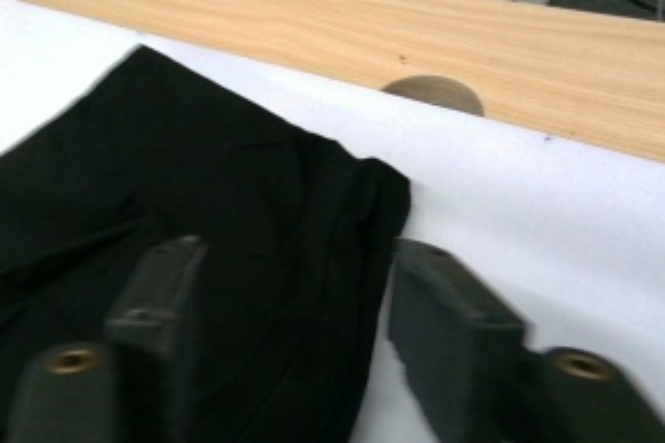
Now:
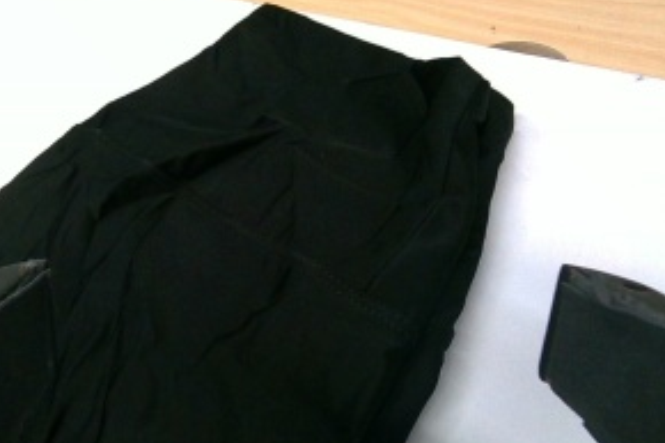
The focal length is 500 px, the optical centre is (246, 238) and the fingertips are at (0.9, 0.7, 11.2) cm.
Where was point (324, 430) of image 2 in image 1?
out of view
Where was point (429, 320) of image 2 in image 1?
out of view
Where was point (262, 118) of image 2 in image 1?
[128, 200]
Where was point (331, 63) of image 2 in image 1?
[211, 123]
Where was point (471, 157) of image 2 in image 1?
[352, 262]
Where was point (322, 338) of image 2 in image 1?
out of view
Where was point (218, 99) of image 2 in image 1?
[79, 179]
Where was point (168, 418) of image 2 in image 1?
out of view
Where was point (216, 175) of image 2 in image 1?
[70, 283]
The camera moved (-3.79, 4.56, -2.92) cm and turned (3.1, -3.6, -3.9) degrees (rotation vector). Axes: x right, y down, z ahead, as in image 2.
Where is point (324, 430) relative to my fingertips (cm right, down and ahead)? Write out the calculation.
In image 1: out of view, so can't triangulate
Depth ≈ 13.6 cm
Right of the camera = (x − centre x) × depth ÷ focal length = (324 − 246) × 13.6 ÷ 500 = 2.1 cm
Down from the camera = (y − centre y) × depth ÷ focal length = (430 − 238) × 13.6 ÷ 500 = 5.2 cm
From the fingertips = (right, down, depth) − fingertips = (2.1, 5.2, 13.6) − (0.9, 0.7, 11.2) = (1.2, 4.5, 2.4) cm
Is that point where the fingertips would close? no
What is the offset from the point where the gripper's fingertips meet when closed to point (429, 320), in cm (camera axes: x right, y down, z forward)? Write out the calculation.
In image 1: out of view, so can't triangulate
Depth ≈ 14.8 cm
Right of the camera = (x − centre x) × depth ÷ focal length = (429 − 246) × 14.8 ÷ 500 = 5.4 cm
Down from the camera = (y − centre y) × depth ÷ focal length = (320 − 238) × 14.8 ÷ 500 = 2.4 cm
From the fingertips = (right, down, depth) − fingertips = (5.4, 2.4, 14.8) − (0.9, 0.7, 11.2) = (4.5, 1.7, 3.6) cm
Is that point where the fingertips would close? no
